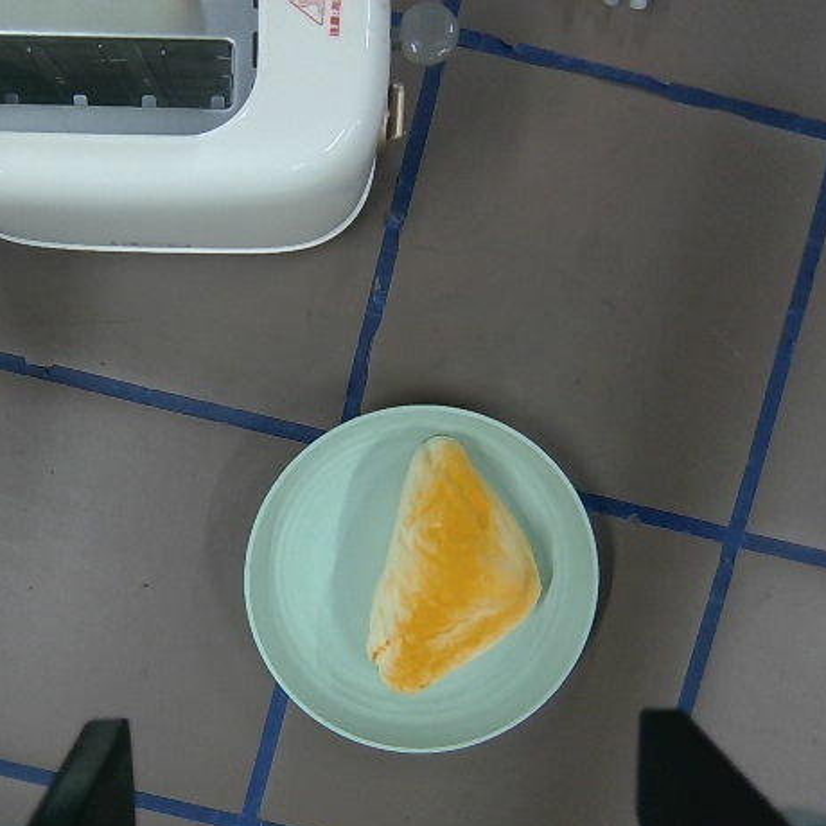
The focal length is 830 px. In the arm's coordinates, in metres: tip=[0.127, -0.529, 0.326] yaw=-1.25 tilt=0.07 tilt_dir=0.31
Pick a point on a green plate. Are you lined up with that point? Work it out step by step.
Green plate: at (315, 613)
Going straight down, the gripper lands at: (341, 520)
Error right in the image ~ -0.016 m
Error up in the image ~ -0.055 m
Image right, in the arm's axes = (cos(yaw), sin(yaw)) = (cos(-1.25), sin(-1.25)) = (0.315, -0.949)
Image up, in the arm's axes = (-sin(yaw), cos(yaw)) = (0.949, 0.315)
Move = error right * image right + error up * image up = -0.016 * (0.315, -0.949) + (-0.055) * (0.949, 0.315) = (-0.057, -0.002) m
Goal = tip + move = (0.127, -0.529) + (-0.057, -0.002) = (0.070, -0.531) m
Distance to move = sqrt((-0.057)**2 + (-0.002)**2) = 0.057 m
Lined up (within 0.02 m)? 0.057 >= 0.02, so no
